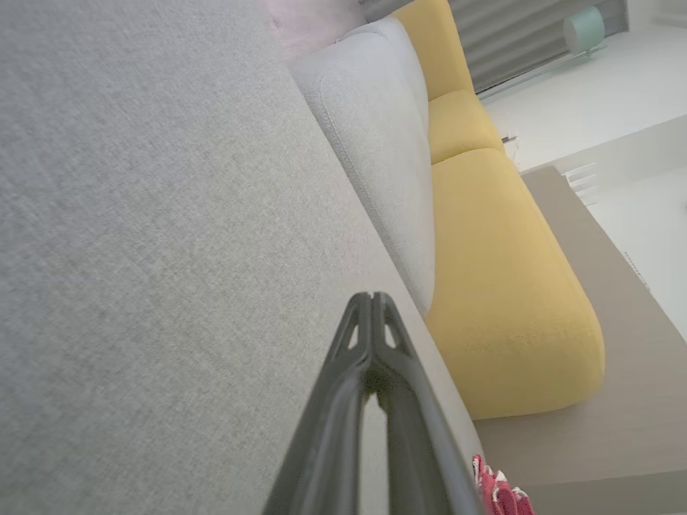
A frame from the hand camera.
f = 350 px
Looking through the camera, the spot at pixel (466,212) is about 116.0 centimeters away.
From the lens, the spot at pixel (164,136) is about 18.7 centimeters away.
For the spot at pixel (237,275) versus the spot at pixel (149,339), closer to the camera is the spot at pixel (149,339).
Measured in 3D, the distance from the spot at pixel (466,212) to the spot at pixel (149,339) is 114.0 centimeters.
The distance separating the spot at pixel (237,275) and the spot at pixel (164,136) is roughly 8.1 centimeters.
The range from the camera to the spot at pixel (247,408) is 18.1 centimeters.
